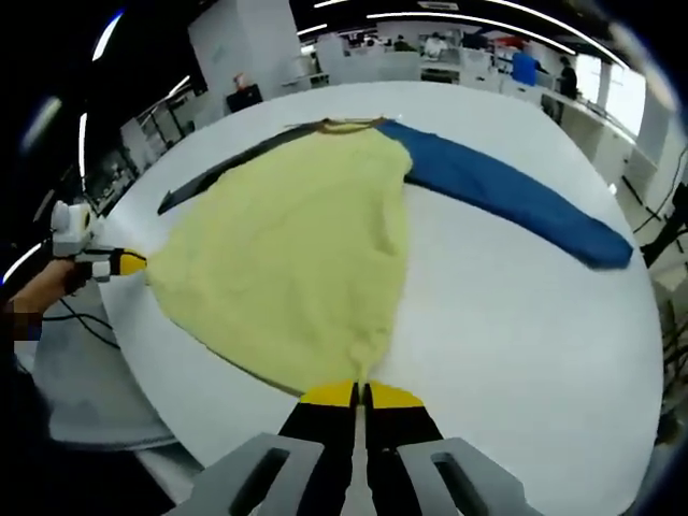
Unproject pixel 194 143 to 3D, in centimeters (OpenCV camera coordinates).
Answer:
(-82.4, -67.8, 79.6)

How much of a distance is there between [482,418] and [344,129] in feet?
1.443

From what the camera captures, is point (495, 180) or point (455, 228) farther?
point (495, 180)

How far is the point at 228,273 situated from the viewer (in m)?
0.195

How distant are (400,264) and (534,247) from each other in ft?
0.431

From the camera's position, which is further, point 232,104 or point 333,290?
point 232,104

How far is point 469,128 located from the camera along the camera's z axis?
319mm

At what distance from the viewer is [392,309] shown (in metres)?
0.150

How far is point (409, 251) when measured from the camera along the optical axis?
0.181 meters

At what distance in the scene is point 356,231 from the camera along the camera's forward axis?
19.8cm

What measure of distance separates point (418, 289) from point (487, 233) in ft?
0.292

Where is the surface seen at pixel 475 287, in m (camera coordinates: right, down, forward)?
(0.088, 0.008, 0.153)

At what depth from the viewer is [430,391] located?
0.120 metres

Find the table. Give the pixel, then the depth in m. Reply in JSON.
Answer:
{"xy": [516, 290], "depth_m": 0.144}

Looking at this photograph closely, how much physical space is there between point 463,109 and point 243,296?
0.596m

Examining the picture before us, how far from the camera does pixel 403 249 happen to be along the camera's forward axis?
7.02 inches

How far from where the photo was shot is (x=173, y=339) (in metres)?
0.171

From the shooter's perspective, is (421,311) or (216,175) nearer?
(421,311)
